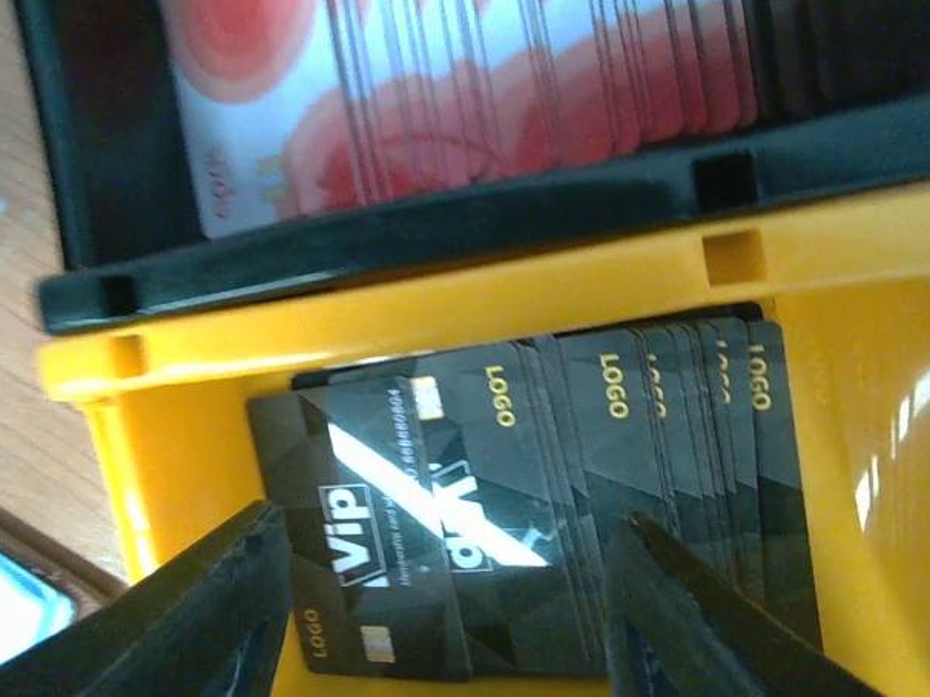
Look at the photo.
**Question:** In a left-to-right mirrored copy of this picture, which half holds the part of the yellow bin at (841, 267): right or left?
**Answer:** left

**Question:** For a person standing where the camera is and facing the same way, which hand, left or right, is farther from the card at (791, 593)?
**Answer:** left

